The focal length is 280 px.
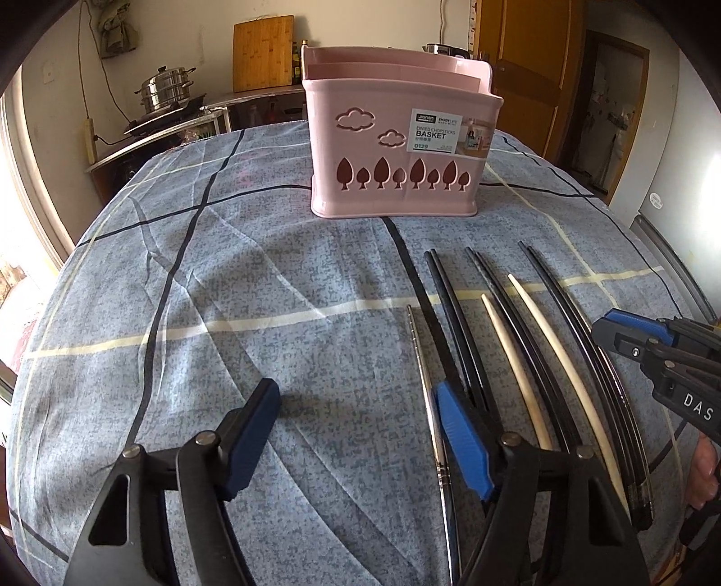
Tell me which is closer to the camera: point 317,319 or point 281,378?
point 281,378

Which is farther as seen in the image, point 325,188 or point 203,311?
point 325,188

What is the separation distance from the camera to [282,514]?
0.279 ft

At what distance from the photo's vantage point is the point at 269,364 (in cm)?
12.7

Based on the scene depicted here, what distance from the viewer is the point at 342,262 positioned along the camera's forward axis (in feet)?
0.560

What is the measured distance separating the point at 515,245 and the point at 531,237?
0.027 meters

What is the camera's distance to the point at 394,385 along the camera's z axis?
123 mm

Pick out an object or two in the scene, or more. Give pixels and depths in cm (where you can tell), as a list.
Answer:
- pink divided chopstick basket (397,153): 17.6 cm
- steel pot (166,88)
- blue plaid cloth (225,315): 14.5 cm

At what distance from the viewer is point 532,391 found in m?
0.117

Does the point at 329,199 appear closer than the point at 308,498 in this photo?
No

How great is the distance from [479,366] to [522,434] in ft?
0.138

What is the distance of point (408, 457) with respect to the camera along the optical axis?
10.2cm

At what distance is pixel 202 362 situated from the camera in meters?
0.125

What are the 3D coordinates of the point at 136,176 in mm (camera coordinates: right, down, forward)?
(-387, -237, 329)

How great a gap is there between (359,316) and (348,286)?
0.022 meters

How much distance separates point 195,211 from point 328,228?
140 mm

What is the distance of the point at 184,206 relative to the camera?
8.94 inches

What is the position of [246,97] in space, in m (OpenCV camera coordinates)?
(-0.442, -0.856, 0.804)
